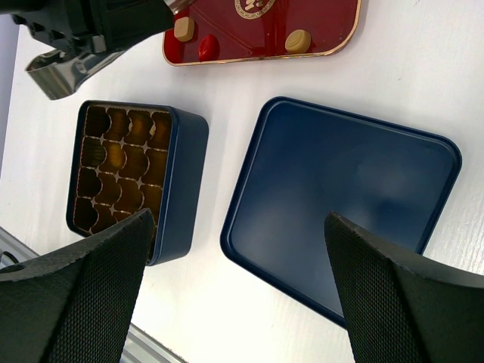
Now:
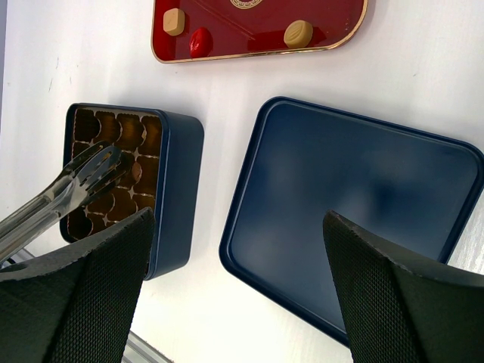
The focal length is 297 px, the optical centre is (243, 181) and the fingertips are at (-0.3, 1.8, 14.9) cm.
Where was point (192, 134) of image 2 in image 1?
[198, 131]
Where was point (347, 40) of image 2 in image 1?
[341, 47]
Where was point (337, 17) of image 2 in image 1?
[333, 28]
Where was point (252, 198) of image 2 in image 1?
[251, 192]
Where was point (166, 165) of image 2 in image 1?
[174, 158]
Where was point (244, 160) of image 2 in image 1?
[245, 157]
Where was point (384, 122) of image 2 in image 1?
[374, 119]
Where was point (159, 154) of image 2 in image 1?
[168, 147]
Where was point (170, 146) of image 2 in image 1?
[178, 140]
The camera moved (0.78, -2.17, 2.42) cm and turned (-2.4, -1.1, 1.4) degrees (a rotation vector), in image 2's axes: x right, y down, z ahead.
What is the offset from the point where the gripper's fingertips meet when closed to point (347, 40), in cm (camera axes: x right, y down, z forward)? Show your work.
Same point in image 1: (341, 47)
Lens distortion: small
With the camera's turn undone = (341, 47) rotated by (2.4, 1.1, -1.4) degrees = (346, 28)
Shift in y = 28 - 40 = -12 px
Pixels from centre = 28 - 181 = -153 px
Depth = (focal length * move down - pixels from centre * move ahead) / shift = (297 * (-2.17) - (-153) * 2.42) / (-12) = (-644.49 - (-370.26)) / (-12) = -274.23 / (-12) = 22.9 cm
Right of the camera = (x - centre x) * depth / focal length = (347 - 243) * 22.9 / 297 = 8.0 cm
Down from the camera = (y - centre y) * depth / focal length = (40 - 181) * 22.9 / 297 = -10.9 cm
From the fingertips = (right, down, depth) - fingertips = (8.0, -10.9, 22.9) - (-0.3, 1.8, 14.9) = (8.3, -12.7, 8.0) cm
Between the fingers? no
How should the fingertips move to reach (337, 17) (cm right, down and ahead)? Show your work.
Same point in image 1: (333, 28)
Lens distortion: small
With the camera's turn undone = (333, 28) rotated by (2.4, 1.1, -1.4) degrees = (337, 9)
Shift in y = 9 - 17 = -8 px, too small to triangulate
Estimated depth: about 25.1 cm
Right of the camera: about 8.1 cm
Down from the camera: about -14.0 cm
From the fingertips = (right, down, depth) - fingertips = (8.1, -14.0, 25.1) - (-0.3, 1.8, 14.9) = (8.4, -15.8, 10.2) cm
Between the fingers? no
